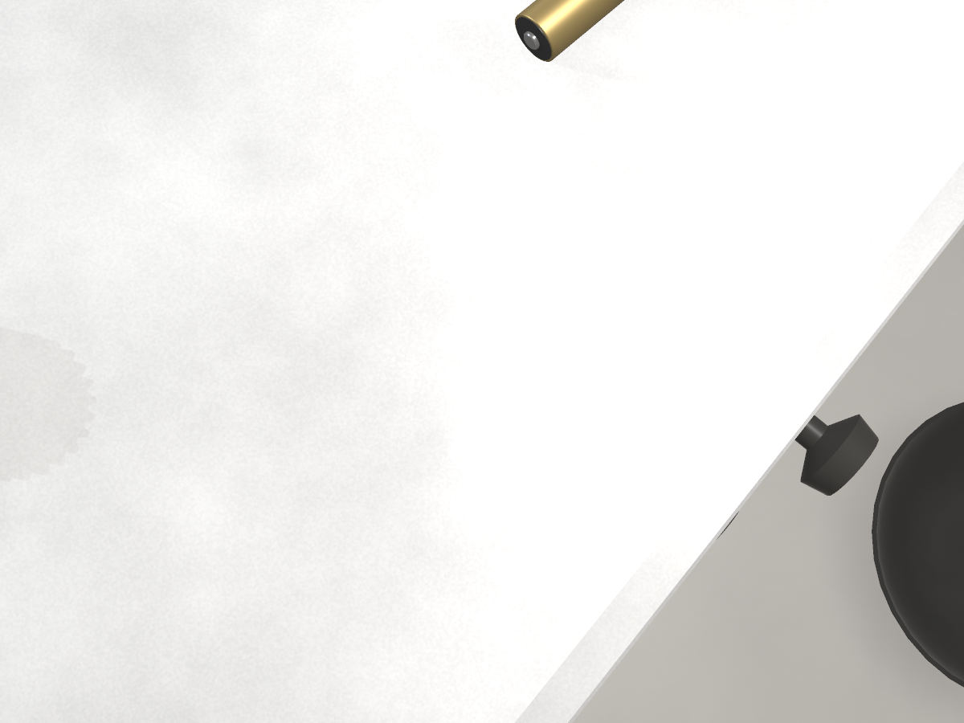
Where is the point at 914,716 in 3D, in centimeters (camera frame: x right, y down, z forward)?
(26.8, 22.0, 74.6)

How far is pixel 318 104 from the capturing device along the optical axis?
0.305 metres

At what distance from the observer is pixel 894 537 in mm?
758

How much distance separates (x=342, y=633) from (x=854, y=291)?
0.151m

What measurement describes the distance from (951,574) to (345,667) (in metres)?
0.599

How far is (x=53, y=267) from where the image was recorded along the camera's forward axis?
0.289 m

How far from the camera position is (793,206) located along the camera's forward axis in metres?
0.308

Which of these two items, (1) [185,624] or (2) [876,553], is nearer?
(1) [185,624]

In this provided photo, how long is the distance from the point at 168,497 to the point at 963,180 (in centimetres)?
22.5

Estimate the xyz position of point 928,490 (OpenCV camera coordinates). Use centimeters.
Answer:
(28.7, 8.3, 77.5)

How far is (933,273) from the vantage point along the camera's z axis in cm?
82.3

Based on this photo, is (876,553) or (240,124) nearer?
(240,124)

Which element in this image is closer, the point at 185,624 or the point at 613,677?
the point at 185,624

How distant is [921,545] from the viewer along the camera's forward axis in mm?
769

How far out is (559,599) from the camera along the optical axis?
0.278 metres

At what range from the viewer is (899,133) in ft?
1.034

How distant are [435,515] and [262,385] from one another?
51 mm

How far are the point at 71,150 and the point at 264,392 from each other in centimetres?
7.8

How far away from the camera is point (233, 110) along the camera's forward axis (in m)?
0.303

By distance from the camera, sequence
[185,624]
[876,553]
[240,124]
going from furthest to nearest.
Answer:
1. [876,553]
2. [240,124]
3. [185,624]

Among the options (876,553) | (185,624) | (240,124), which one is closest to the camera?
(185,624)

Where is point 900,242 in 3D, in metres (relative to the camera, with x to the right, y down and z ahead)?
(0.112, -0.032, 0.323)

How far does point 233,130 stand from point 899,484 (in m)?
0.577
